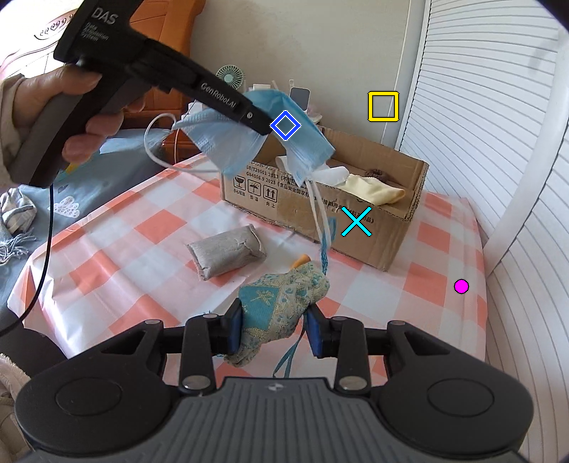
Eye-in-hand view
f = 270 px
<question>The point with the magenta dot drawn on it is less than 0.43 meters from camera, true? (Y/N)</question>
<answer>Y</answer>
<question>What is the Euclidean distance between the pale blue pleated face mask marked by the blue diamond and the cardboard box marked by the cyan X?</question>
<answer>Approximately 0.126 meters</answer>
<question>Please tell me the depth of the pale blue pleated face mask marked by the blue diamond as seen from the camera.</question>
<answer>Approximately 0.209 meters</answer>
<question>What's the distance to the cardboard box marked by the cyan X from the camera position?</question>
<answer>Approximately 0.273 meters</answer>
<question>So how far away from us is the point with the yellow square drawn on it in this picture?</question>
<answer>Approximately 0.909 meters</answer>
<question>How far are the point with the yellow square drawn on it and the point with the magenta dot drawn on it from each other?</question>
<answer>Approximately 0.896 meters</answer>
